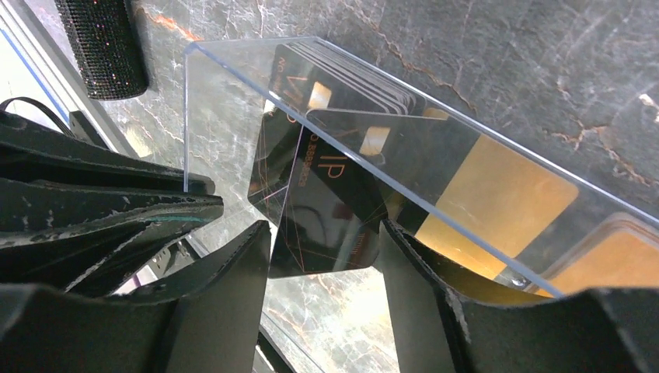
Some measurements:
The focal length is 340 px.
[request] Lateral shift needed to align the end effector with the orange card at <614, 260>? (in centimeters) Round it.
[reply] right 10
